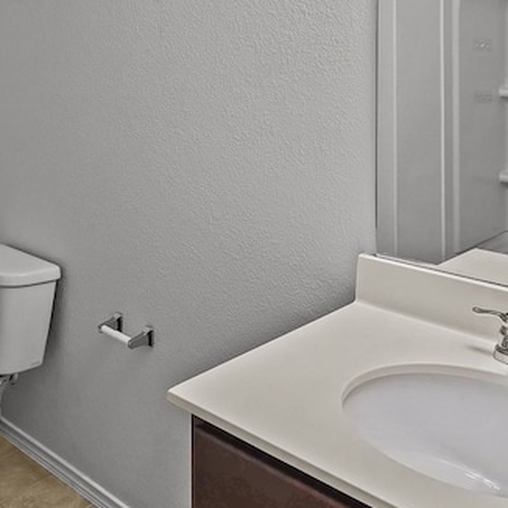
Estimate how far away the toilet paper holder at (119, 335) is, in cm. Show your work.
Endpoints: (100, 323), (153, 346)
True size: about 16.5 cm
Size in pixels = sqrt((153 - 100)^2 + (346 - 323)^2) = 58 px
Focal length: about 740 px
Distance = focal length * true size / size in pixels = 740 * 16.5 / 58 = 210.5 cm
